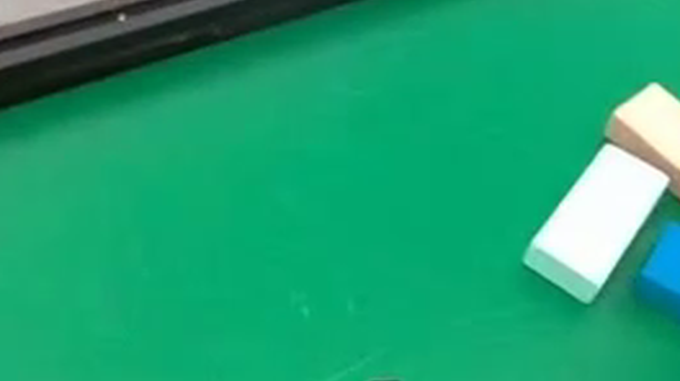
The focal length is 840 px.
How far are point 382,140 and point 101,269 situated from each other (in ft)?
0.365

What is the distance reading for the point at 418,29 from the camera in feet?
1.217

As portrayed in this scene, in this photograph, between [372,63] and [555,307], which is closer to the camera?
[555,307]

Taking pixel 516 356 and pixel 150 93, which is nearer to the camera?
pixel 516 356

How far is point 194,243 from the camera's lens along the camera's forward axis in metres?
0.305

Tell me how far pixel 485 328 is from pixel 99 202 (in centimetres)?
14.1

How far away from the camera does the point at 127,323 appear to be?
286 mm

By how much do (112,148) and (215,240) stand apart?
0.055m

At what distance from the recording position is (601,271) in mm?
281

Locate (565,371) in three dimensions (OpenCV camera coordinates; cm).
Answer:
(7.7, 6.2, 27.5)

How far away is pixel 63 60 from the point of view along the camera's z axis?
33.6cm

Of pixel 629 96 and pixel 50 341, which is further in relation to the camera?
pixel 629 96

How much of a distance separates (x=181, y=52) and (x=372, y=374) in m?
0.156

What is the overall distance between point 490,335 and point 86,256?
13.8 cm

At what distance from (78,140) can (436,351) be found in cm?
15.2

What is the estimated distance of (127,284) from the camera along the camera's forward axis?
0.295 metres

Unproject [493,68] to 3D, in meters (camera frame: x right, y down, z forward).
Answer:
(0.066, -0.052, 0.359)

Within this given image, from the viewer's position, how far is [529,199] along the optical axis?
31.8 centimetres

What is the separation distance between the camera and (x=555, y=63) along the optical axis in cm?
36.2

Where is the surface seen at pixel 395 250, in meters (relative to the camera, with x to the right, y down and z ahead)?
(0.021, 0.022, 0.303)

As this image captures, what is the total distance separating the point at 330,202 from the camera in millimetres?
316
